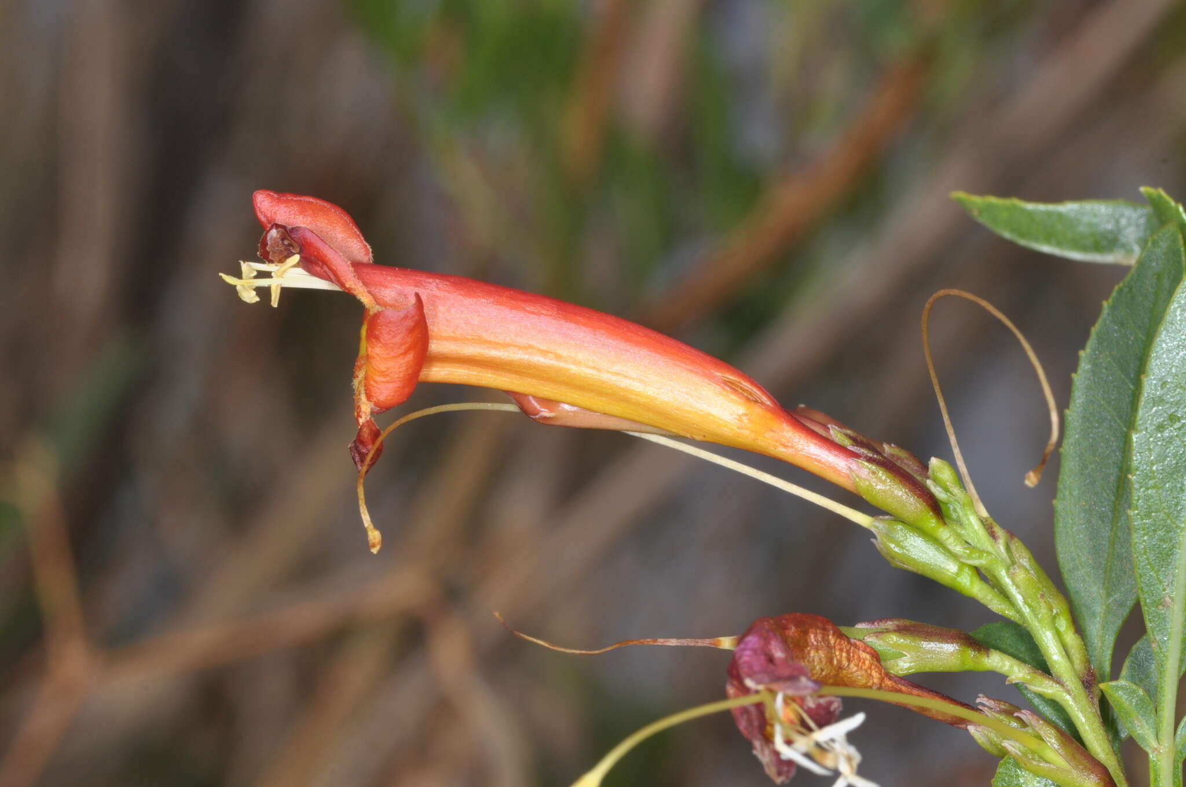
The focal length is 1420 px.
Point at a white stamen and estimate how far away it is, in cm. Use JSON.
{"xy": [275, 280], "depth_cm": 11.2}
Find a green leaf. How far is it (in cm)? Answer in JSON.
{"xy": [1068, 227], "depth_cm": 12.9}
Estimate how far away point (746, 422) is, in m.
0.114
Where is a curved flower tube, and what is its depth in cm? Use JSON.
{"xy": [523, 348], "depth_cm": 11.1}
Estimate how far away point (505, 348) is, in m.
0.111
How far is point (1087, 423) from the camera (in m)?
0.114
